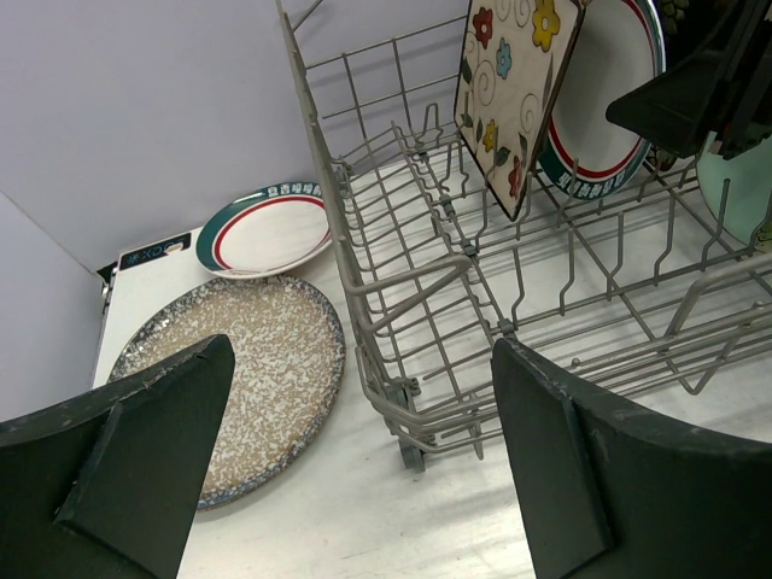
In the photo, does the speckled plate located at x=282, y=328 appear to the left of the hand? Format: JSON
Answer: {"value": true}
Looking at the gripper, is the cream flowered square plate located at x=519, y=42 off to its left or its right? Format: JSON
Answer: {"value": "right"}
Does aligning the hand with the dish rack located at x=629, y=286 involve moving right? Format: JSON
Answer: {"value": true}
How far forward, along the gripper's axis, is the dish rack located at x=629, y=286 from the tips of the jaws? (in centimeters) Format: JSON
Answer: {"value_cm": 21.5}
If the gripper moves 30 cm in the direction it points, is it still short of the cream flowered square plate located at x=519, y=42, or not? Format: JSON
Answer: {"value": true}
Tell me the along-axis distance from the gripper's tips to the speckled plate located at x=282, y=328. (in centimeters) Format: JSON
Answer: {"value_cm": 22.1}
